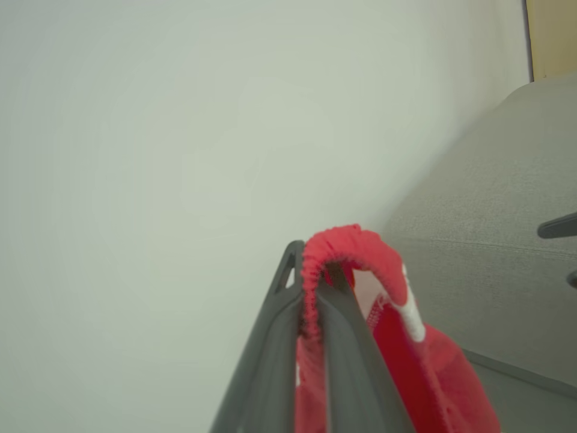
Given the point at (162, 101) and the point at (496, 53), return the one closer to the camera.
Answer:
It's the point at (162, 101).
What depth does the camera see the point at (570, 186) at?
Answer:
Roughly 14.4 inches from the viewpoint.
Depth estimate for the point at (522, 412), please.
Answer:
It's roughly 17.7 inches from the lens.
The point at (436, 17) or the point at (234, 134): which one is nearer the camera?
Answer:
The closer one is the point at (234, 134).
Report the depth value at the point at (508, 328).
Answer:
Depth: 15.5 inches.
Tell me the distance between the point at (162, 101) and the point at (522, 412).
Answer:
They're about 29.5 inches apart.
